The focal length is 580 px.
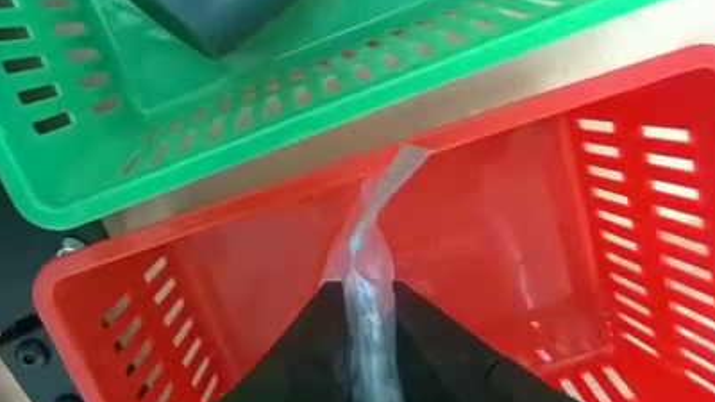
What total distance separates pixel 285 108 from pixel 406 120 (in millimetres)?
58

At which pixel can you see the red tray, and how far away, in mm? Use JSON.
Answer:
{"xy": [635, 261], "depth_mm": 167}

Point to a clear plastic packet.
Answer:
[370,261]

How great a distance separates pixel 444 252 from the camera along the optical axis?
183 millimetres

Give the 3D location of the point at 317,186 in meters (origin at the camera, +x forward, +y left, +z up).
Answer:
(0.121, 0.009, 0.003)

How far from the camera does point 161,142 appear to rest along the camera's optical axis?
134mm

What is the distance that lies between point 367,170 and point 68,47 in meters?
0.082

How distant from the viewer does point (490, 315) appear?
0.190 m

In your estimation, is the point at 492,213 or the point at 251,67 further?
the point at 492,213

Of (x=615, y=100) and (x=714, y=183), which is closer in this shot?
(x=714, y=183)

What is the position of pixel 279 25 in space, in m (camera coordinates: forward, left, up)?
(0.158, 0.022, 0.048)

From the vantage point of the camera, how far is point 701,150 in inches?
5.14

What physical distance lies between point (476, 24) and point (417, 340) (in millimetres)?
79

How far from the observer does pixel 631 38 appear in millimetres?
171

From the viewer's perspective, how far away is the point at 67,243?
5.86 inches

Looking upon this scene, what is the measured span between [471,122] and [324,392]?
0.073 meters

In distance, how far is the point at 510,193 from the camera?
0.180m

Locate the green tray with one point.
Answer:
[492, 11]

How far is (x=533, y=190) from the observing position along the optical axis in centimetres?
18.0

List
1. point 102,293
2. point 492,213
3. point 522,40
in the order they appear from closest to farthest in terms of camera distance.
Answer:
point 522,40 → point 102,293 → point 492,213
